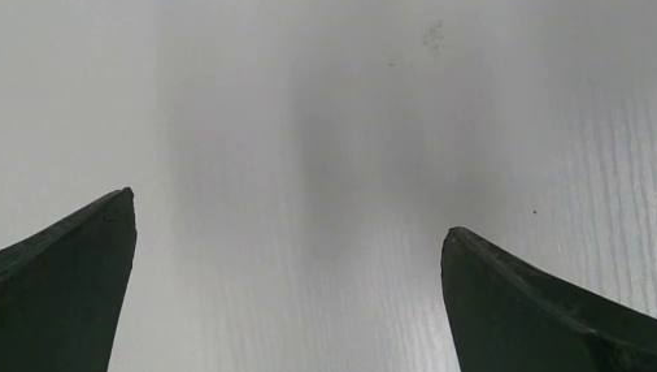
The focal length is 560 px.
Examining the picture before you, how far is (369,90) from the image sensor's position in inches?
9.92

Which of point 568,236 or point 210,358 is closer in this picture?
point 568,236

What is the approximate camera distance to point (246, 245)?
0.27m

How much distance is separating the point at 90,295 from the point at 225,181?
0.16 metres

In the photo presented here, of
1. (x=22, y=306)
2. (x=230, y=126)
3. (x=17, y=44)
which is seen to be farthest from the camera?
(x=17, y=44)

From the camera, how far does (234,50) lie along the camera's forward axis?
270 millimetres

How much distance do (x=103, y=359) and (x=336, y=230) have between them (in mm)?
143

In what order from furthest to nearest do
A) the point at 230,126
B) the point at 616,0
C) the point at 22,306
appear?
the point at 230,126, the point at 616,0, the point at 22,306

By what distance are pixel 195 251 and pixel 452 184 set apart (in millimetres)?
129

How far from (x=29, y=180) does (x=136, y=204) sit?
0.244 ft

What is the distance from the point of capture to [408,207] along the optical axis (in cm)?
24.9

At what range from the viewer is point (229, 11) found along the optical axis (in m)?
0.27

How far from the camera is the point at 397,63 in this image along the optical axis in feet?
0.81

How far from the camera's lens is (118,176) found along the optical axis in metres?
0.29

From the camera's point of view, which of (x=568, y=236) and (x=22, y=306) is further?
(x=568, y=236)

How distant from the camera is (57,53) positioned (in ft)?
0.98

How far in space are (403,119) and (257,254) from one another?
0.09 meters

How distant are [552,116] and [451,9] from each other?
6.1 cm

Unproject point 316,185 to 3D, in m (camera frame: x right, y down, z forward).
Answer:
(-0.006, 0.000, 0.260)

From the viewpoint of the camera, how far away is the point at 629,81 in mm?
223

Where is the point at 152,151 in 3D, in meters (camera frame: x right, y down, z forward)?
(-0.091, -0.018, 0.284)

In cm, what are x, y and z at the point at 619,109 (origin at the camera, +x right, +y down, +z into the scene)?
(11.3, -3.0, 22.5)

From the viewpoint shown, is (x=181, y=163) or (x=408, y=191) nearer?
(x=408, y=191)
